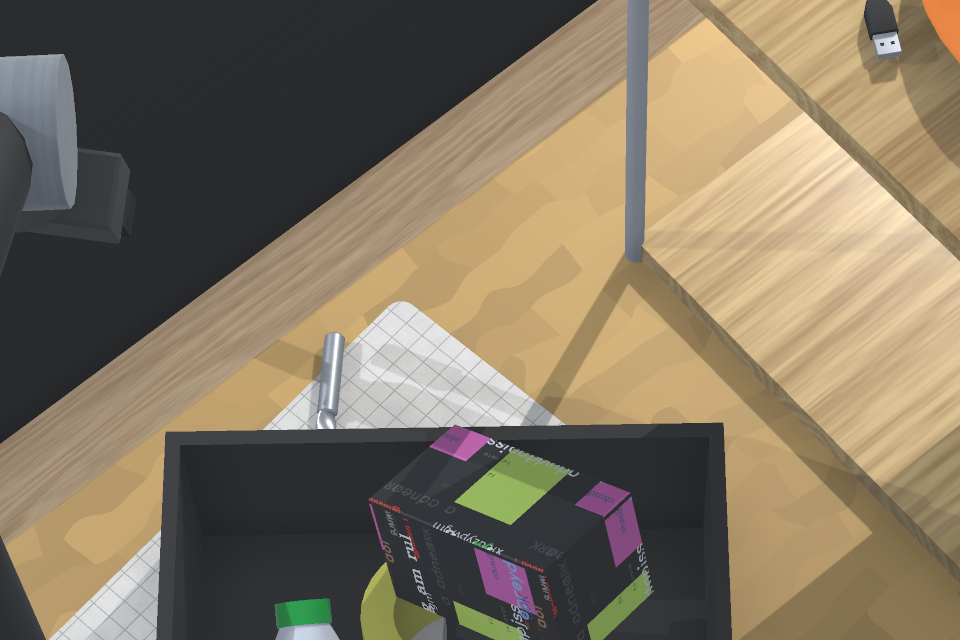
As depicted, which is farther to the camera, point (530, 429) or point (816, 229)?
point (816, 229)

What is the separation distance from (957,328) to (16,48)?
2.244 feet

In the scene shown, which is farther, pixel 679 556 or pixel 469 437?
pixel 679 556

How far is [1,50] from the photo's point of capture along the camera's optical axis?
7.574 feet

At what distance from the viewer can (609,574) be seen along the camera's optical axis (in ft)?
5.87

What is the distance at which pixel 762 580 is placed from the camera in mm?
1961

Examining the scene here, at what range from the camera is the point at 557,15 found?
2.84 m

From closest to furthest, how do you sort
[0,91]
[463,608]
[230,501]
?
1. [0,91]
2. [463,608]
3. [230,501]

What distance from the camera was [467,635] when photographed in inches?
76.65

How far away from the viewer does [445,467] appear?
182.9cm

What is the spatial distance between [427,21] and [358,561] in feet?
2.66

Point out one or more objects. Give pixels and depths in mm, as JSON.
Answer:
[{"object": "box", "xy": [510, 542], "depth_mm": 1769}]

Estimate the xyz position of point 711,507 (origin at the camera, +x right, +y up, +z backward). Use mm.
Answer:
(123, -99, -1850)

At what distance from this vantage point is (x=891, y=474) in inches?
77.55

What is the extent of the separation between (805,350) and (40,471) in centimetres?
86.1

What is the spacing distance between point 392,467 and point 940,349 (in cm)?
33.5

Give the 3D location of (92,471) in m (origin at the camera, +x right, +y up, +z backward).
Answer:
(-0.297, -0.116, -2.683)

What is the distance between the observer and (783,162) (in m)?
2.07
